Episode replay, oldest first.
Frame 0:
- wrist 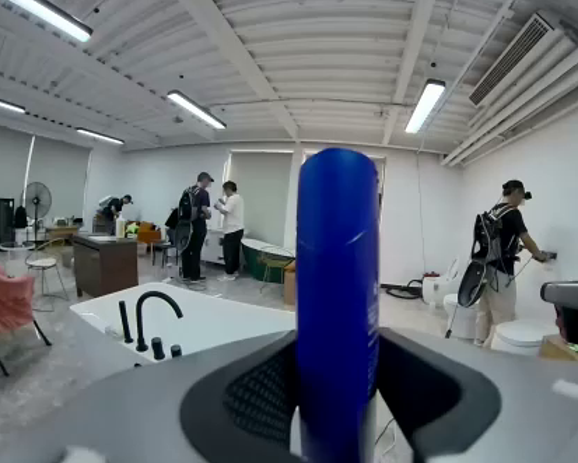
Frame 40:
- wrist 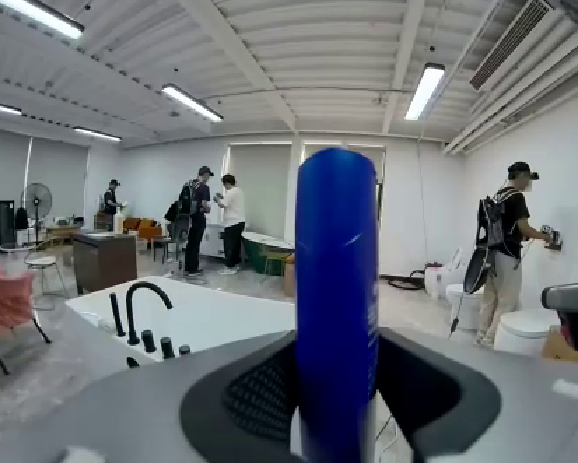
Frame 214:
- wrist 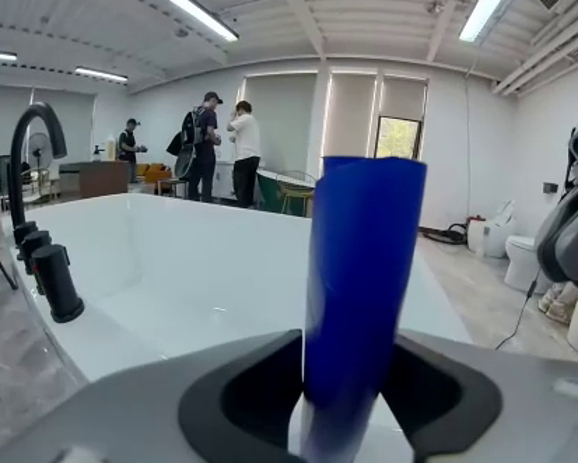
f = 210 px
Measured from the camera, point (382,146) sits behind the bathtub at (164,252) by 2.2 meters.
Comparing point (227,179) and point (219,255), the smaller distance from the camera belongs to point (219,255).
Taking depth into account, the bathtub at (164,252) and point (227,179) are 2.9 meters apart.
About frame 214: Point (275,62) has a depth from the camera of 3.5 meters.
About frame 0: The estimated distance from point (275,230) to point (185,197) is 1.9 meters.
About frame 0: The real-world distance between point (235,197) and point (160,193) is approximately 2.9 meters.
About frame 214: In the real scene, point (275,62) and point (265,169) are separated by 2.1 meters, point to point.
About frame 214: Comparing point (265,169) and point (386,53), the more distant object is point (265,169).
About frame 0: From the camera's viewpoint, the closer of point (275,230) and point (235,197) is point (235,197).
